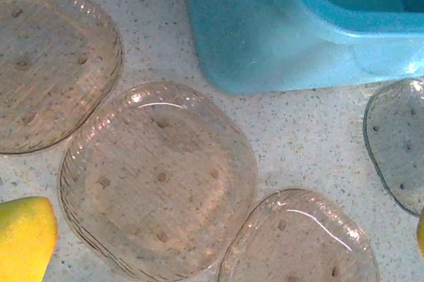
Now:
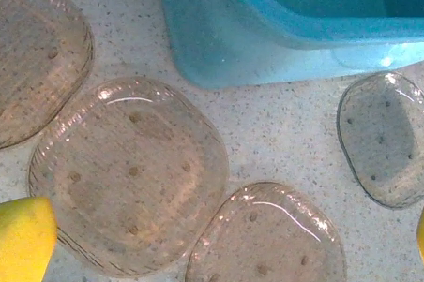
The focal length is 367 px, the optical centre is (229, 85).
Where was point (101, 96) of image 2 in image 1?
[130, 100]
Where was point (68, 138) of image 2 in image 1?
[97, 142]
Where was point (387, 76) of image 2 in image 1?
[412, 83]
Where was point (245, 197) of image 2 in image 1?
[276, 203]
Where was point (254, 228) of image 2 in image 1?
[284, 236]
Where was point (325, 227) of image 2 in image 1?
[356, 236]
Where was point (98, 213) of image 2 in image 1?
[127, 219]
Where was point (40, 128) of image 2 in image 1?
[70, 133]
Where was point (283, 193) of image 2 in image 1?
[313, 200]
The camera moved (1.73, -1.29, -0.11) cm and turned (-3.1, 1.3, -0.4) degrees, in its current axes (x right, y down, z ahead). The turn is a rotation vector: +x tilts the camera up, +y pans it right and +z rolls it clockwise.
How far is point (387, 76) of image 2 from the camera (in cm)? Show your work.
Same point in image 1: (412, 83)
Lens distortion: small
With the camera's turn undone = (412, 83) rotated by (3.1, -1.3, 0.4) degrees = (402, 64)
Disparity in x = 402 - 387 = 15 px
Pixels from centre = 402 - 229 = 173 px
Depth = (focal length * move right - pixels from centre * move ahead) / disparity = (367 * 1.73 - 173 * (-0.11)) / 15 = (634.91 - (-19.03)) / 15 = 653.94 / 15 = 43.6 cm
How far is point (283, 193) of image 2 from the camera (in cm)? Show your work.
Same point in image 1: (313, 200)
Lens distortion: small
With the camera's turn undone = (313, 200) rotated by (3.1, -1.3, 0.4) degrees = (302, 179)
Disparity in x = 302 - 283 = 19 px
Pixels from centre = 302 - 229 = 73 px
Depth = (focal length * move right - pixels from centre * move ahead) / disparity = (367 * 1.73 - 73 * (-0.11)) / 19 = (634.91 - (-8.03)) / 19 = 642.94 / 19 = 33.8 cm
